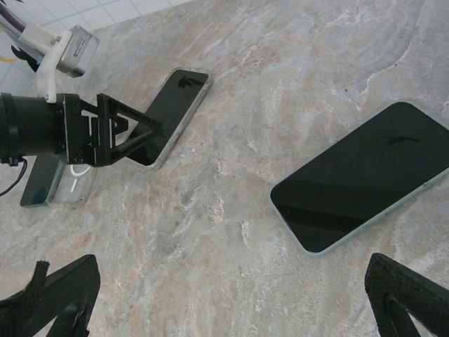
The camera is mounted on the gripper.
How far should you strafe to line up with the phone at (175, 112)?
Left: 2.8 inches.
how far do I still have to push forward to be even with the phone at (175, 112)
About 10.9 inches.
